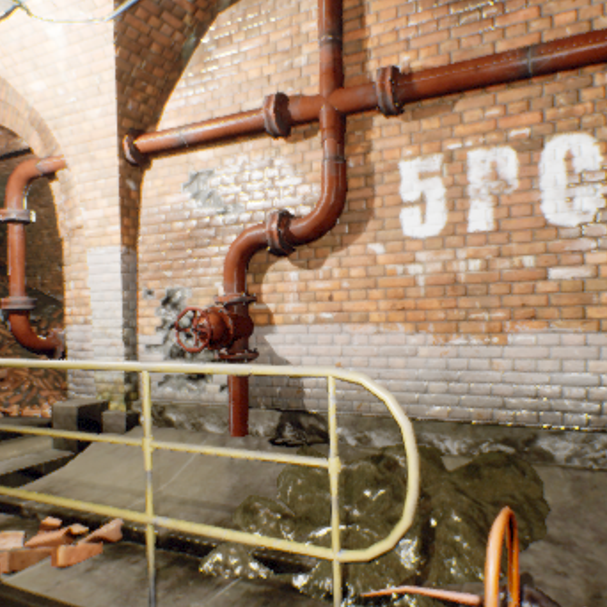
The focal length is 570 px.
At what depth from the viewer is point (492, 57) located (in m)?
4.00

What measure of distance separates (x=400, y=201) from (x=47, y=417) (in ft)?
24.4

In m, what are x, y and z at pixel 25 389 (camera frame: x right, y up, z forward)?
(-5.35, -1.67, 10.82)

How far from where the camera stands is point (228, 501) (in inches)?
164

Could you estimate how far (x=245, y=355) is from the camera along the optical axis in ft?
16.2

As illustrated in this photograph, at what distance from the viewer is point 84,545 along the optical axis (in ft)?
11.9

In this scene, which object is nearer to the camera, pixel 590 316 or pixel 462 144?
pixel 590 316

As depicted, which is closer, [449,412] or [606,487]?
[606,487]

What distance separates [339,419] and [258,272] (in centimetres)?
149

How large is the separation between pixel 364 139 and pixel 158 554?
343 centimetres

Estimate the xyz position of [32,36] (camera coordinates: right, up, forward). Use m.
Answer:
(-2.47, 2.43, 5.19)

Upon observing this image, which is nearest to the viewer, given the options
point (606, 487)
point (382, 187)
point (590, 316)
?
point (606, 487)

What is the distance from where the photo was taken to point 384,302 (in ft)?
14.9

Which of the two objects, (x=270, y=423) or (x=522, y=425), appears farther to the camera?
(x=270, y=423)

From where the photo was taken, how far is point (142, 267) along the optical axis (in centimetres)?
574

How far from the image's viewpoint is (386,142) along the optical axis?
14.9 feet

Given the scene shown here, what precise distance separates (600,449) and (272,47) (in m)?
4.13

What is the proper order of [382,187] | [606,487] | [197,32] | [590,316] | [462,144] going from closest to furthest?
1. [606,487]
2. [590,316]
3. [462,144]
4. [382,187]
5. [197,32]

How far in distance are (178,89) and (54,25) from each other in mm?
1170

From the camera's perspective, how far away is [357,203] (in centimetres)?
466

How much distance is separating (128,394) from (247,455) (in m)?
3.52

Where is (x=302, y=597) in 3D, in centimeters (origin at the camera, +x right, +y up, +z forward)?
(-1, -160, 306)

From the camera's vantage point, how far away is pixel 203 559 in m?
3.51
